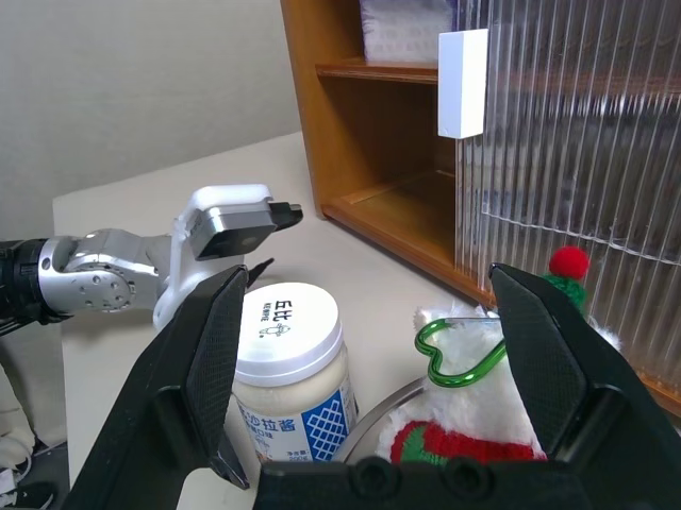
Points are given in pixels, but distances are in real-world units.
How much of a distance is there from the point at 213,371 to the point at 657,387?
0.238 m

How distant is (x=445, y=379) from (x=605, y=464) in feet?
0.231

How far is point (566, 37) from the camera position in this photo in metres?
0.185

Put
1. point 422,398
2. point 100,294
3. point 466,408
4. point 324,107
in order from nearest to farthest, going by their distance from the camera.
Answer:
point 466,408 → point 422,398 → point 100,294 → point 324,107

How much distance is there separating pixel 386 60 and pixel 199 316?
30.4cm

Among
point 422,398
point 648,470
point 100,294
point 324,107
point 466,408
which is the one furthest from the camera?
point 324,107

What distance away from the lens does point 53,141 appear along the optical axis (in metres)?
0.861

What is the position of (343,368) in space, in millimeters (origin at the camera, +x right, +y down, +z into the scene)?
(4, 51, 188)

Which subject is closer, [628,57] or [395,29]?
[628,57]

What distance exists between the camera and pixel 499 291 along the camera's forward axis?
10.8 cm

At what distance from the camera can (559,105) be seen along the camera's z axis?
19.9 centimetres

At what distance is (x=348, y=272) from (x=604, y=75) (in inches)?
9.49

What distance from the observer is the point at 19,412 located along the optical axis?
3.261 feet

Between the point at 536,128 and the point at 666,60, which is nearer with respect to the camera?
the point at 666,60

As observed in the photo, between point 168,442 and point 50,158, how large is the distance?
3.314 feet

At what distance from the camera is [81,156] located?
0.893m

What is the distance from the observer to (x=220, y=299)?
0.292ft

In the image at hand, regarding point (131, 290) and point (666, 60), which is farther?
point (131, 290)

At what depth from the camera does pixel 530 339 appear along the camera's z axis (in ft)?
0.286

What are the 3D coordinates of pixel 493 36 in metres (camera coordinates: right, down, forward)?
(0.081, -0.112, 0.212)

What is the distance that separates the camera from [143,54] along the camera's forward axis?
2.853 feet

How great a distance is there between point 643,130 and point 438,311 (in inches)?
4.59

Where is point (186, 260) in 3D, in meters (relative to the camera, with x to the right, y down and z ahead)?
(-0.085, 0.003, 0.240)
